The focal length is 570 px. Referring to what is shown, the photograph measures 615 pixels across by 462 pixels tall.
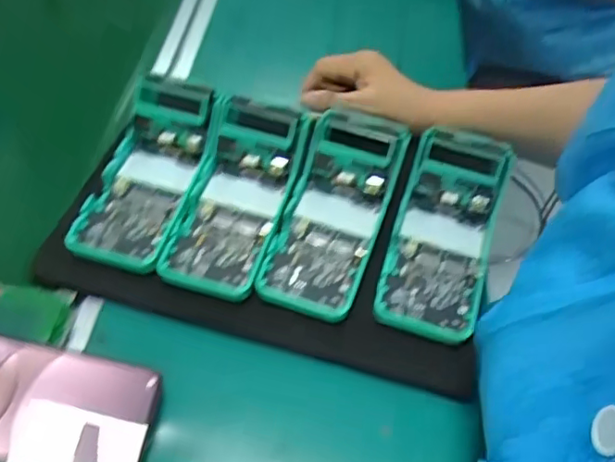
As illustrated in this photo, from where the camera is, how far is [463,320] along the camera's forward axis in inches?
16.86

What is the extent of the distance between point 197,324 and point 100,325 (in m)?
0.075

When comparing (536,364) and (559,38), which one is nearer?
(536,364)

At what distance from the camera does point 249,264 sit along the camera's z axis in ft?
1.474

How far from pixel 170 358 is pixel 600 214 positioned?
0.304 m

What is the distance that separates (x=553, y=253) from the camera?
12.75 inches

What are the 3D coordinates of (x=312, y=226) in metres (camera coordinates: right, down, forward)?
(0.004, -0.004, 0.477)

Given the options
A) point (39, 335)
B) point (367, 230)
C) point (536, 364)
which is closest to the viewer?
point (536, 364)

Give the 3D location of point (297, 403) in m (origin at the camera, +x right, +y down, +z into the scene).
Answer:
(-0.007, 0.127, 0.423)

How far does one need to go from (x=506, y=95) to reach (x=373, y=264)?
0.225 meters

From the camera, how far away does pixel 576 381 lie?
27.2 centimetres

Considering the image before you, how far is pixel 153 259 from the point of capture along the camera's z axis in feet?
1.432

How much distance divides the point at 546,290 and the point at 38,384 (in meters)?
0.318

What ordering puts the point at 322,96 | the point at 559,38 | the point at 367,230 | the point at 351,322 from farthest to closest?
the point at 559,38 → the point at 322,96 → the point at 367,230 → the point at 351,322

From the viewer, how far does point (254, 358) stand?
1.412 ft

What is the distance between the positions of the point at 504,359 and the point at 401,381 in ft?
0.371

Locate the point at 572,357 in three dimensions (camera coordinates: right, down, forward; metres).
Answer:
(0.127, 0.061, 0.276)

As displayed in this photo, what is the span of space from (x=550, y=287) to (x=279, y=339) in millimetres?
200

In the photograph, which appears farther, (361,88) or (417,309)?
(361,88)

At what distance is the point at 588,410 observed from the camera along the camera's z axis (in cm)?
26.2

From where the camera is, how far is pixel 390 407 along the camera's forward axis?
415mm

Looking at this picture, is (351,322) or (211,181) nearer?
(351,322)

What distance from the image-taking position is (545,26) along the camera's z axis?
0.869 metres
